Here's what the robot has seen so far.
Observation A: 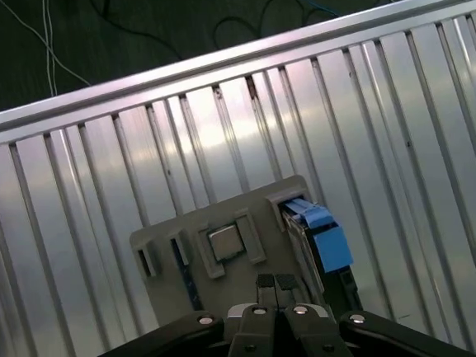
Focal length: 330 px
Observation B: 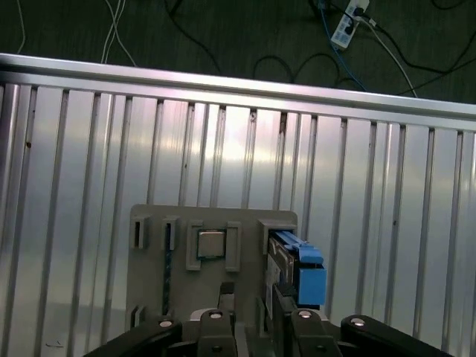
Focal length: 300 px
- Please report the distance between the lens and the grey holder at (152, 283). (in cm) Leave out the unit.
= 36
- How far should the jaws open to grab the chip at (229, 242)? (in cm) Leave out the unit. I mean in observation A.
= 3
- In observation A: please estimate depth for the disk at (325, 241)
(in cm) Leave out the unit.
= 22
